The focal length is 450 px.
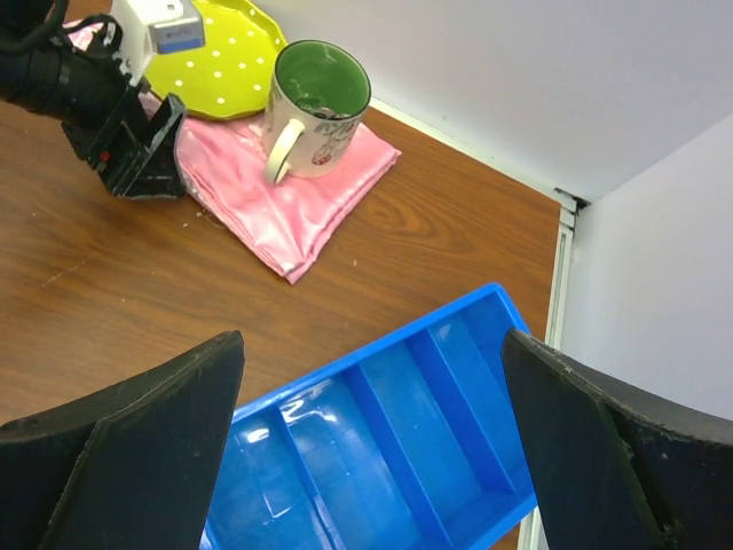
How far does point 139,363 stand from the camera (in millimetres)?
414

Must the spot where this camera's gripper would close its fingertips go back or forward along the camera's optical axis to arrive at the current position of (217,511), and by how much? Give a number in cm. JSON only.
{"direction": "forward", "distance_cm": 24.0}

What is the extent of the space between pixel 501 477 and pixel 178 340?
341mm

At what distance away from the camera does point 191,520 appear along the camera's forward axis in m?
0.11

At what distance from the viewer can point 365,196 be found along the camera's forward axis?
559 mm

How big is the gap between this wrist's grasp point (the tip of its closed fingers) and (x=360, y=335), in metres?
0.35

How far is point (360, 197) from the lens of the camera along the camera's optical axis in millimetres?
540

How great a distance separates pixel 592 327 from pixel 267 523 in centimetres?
45.9

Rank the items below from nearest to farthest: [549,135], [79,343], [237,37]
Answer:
[79,343]
[237,37]
[549,135]

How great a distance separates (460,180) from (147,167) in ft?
1.29

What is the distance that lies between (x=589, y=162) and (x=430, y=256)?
0.947ft

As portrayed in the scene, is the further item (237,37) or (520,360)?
(237,37)

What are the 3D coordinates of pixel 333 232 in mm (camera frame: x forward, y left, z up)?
(527, 49, 58)

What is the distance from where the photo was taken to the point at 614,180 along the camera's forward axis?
25.87 inches

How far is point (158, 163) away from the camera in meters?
0.40

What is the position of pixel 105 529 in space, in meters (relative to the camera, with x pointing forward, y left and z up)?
(0.075, 0.045, -0.042)

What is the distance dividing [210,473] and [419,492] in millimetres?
331

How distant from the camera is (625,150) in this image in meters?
0.61

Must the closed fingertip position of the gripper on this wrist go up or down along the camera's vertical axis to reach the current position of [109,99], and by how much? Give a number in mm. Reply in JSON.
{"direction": "up", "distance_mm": 164}

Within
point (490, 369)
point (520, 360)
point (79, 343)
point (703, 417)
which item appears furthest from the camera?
point (490, 369)

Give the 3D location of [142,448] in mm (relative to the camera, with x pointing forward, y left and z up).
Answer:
(85, 44, -32)

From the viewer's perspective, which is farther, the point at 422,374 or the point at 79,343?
the point at 422,374

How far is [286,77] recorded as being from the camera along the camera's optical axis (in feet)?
1.54

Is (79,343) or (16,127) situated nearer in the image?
(79,343)

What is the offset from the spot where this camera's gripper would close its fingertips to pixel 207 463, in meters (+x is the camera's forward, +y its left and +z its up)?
(-0.032, 0.043, -0.030)

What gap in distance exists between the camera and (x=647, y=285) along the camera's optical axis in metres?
0.54

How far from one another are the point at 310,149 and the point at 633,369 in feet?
1.43
